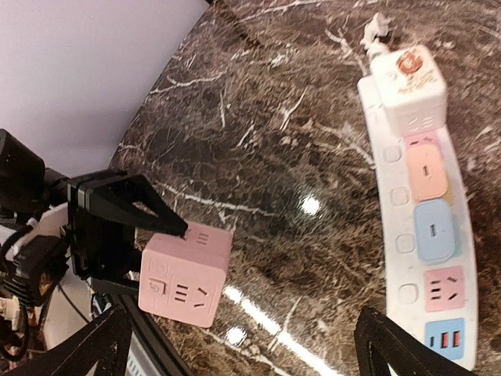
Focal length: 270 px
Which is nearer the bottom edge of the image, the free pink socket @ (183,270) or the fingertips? the fingertips
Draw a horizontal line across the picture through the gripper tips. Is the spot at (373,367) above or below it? below
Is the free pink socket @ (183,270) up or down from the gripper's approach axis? down
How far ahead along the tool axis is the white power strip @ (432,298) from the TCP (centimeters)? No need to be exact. 5 centimeters
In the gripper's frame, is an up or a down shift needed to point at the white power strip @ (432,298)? down
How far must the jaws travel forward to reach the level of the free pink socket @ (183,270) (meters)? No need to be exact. 0.06 meters
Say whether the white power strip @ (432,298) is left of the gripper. nope
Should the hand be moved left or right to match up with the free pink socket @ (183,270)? left
